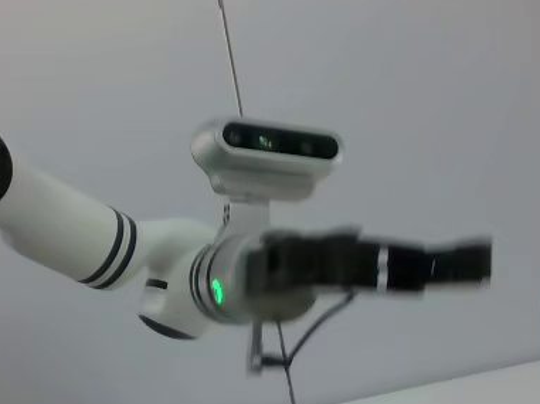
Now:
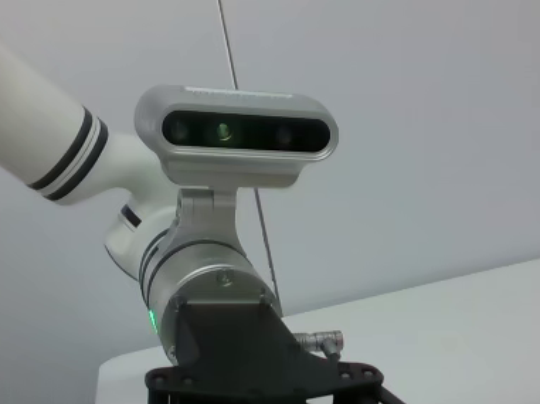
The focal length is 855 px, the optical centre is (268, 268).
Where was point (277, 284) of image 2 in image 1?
[292, 381]
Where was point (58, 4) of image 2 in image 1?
[98, 125]
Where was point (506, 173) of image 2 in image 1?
[508, 280]
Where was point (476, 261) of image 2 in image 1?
[480, 362]
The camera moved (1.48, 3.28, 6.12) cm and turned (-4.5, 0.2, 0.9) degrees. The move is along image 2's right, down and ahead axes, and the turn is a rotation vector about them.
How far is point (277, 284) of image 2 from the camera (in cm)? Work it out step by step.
In image 1: (292, 381)
Lens distortion: small
With the camera's turn undone = (292, 381) rotated by (4.5, -0.2, -0.9) degrees = (290, 313)
Disparity in y = 313 - 284 = 29 px
Pixels from centre = 313 - 268 = 45 px
Depth = (focal length * move down - pixels from centre * move ahead) / disparity = (855 * 3.28 - 45 * 6.12) / 29 = (2804.4 - 275.4) / 29 = 2529 / 29 = 87.2 cm
